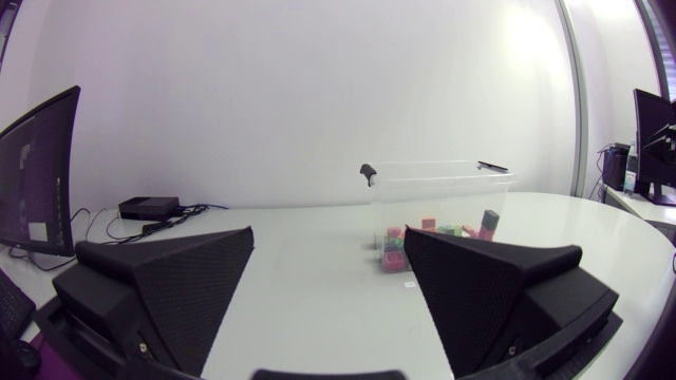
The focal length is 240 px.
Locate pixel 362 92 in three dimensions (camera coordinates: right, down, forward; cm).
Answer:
(11.4, -26.2, 75.1)

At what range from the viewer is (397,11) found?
69.2 centimetres

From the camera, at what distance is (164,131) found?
2.442ft

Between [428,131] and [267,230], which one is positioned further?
[428,131]

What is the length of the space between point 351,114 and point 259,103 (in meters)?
0.305

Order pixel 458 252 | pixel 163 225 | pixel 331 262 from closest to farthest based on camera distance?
1. pixel 458 252
2. pixel 331 262
3. pixel 163 225

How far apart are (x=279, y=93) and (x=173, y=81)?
0.422 m

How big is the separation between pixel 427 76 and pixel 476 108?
9.58 inches

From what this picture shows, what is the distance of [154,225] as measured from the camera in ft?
1.920

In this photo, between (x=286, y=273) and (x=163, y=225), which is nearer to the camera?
(x=286, y=273)

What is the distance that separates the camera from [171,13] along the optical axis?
646mm

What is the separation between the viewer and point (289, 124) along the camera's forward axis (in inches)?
30.04

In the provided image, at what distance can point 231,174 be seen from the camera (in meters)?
0.787

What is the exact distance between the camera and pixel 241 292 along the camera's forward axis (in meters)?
0.347

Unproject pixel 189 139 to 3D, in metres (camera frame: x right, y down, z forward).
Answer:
(-0.499, -0.117, 0.756)

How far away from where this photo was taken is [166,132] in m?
0.745

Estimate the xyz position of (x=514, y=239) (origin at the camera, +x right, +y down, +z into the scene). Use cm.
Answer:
(45.7, 16.4, 43.8)

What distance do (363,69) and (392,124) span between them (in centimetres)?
20.8

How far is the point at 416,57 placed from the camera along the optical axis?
0.731 meters

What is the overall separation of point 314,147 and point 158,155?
2.003ft

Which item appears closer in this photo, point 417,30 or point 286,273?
point 286,273

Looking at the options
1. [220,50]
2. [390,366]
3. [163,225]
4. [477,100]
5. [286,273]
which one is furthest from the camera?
[477,100]

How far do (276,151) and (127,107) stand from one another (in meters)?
0.701
